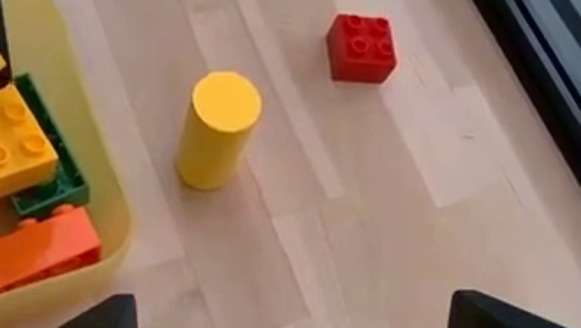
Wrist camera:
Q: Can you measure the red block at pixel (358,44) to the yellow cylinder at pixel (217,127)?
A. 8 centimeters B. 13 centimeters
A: B
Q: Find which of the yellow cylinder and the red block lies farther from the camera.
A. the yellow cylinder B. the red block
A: B
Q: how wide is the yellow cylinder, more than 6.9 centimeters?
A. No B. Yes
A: A
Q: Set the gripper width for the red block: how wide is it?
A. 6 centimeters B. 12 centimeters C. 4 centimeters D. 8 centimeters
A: C
